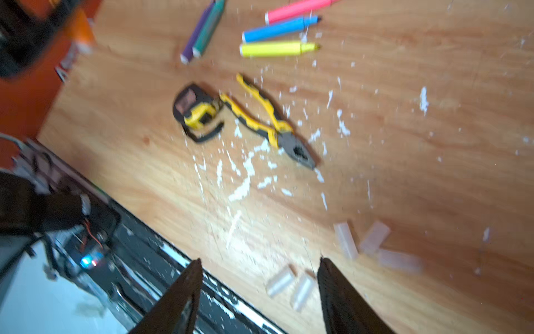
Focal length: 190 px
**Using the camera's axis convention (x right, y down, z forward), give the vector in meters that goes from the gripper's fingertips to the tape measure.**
(-0.096, -0.125, 0.185)

